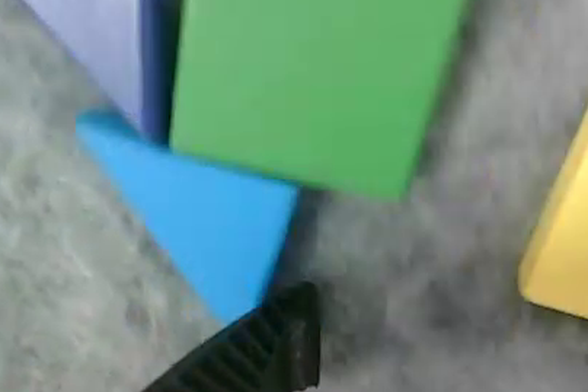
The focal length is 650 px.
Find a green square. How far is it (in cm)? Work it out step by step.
Pixel: (320, 26)
Edges: (182, 22), (443, 75)
Size in the image = sqrt((443 - 182)**2 + (75 - 22)**2) = 266 px
Actual size ~ 3.7 cm
Depth = focal length * actual size / size in the image = 650 * 3.7 / 266 = 9.0 cm
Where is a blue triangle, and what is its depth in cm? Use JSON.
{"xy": [220, 220], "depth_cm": 10.6}
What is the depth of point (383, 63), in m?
0.092
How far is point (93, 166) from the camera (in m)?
0.111
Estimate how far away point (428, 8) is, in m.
0.088
